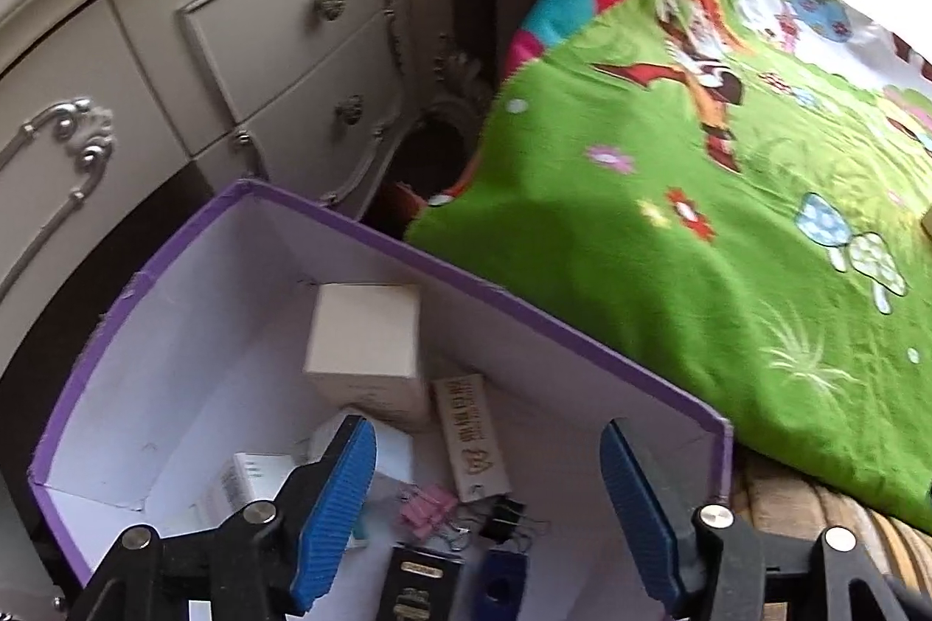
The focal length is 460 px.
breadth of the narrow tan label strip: 1.2 in
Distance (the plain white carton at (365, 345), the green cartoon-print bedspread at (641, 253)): 5.2 in
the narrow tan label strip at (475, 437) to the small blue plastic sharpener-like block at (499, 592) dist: 3.7 in
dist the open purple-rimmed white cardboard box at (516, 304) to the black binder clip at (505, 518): 5.2 in
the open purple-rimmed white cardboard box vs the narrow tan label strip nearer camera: the open purple-rimmed white cardboard box
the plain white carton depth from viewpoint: 8.2 in
